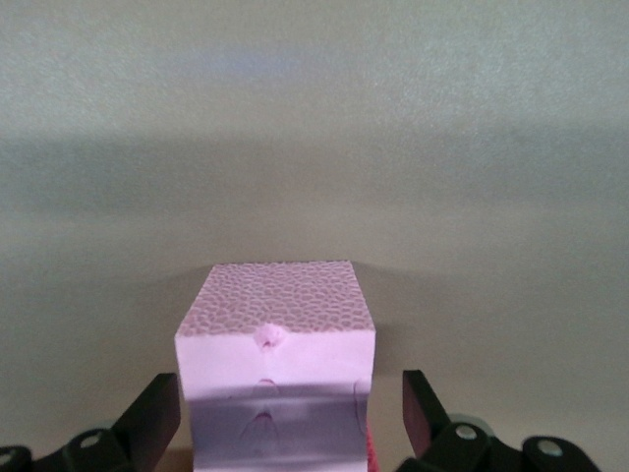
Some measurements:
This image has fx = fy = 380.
Input: I'd like the distance from the camera to point (x=246, y=39).
Output: ~144 mm
Input: Tell which is farther away: point (x=560, y=167) or point (x=277, y=376).
Output: point (x=560, y=167)
Input: Which is farther away in this picture, point (x=78, y=143) or point (x=514, y=431)?
Output: point (x=514, y=431)
Input: What is the Euclidean distance between point (x=246, y=39) and point (x=75, y=111)?
Output: ~74 mm
Input: Please report the distance between the lens and point (x=75, y=111).
Output: ~150 mm
Input: Report the depth value at point (x=600, y=147).
Output: ~159 mm
